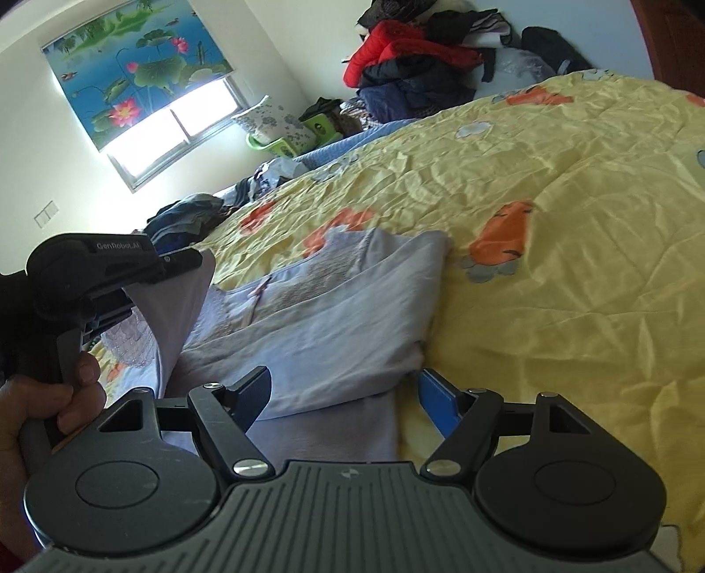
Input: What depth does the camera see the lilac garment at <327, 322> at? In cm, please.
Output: Approximately 24.3 cm.
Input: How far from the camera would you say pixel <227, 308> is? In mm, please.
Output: 358 mm, roughly.
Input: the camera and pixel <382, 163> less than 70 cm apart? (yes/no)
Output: Yes.
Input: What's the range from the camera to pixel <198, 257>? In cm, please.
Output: It's roughly 21.5 cm from the lens.
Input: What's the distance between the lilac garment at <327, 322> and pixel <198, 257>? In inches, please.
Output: They're about 4.2 in apart.
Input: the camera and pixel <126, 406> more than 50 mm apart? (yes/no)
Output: Yes.
